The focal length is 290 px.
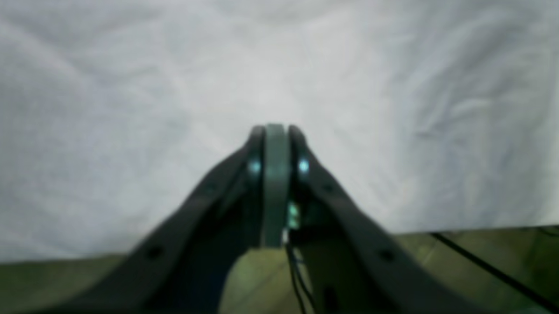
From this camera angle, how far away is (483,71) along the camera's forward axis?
174mm

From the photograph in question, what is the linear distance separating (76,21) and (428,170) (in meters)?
0.195

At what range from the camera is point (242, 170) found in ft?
0.308

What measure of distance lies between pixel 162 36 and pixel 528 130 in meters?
0.234

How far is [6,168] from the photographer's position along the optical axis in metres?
0.110

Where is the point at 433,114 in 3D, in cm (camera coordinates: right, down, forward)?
(8.9, -2.4, 17.3)

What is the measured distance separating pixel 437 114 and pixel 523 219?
13.6cm

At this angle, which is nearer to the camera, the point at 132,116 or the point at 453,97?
the point at 132,116

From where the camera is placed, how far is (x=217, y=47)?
4.89 inches

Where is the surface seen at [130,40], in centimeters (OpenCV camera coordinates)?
(-5.8, -4.6, 11.2)

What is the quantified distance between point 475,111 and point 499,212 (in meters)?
0.090

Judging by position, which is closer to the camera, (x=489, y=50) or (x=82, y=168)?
(x=82, y=168)

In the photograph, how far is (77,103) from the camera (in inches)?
4.42

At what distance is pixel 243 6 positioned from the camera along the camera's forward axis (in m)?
0.123

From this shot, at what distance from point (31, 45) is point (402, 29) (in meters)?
0.160

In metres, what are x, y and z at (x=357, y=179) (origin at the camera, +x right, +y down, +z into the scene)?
(0.044, 0.013, 0.170)

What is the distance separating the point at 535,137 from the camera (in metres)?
0.207

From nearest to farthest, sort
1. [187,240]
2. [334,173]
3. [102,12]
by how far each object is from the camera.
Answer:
[187,240] → [102,12] → [334,173]

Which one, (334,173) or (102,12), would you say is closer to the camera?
(102,12)

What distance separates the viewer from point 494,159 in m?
0.201

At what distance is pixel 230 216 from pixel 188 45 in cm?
7.6

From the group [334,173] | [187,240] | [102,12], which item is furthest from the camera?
[334,173]

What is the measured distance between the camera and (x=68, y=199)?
12.0 cm
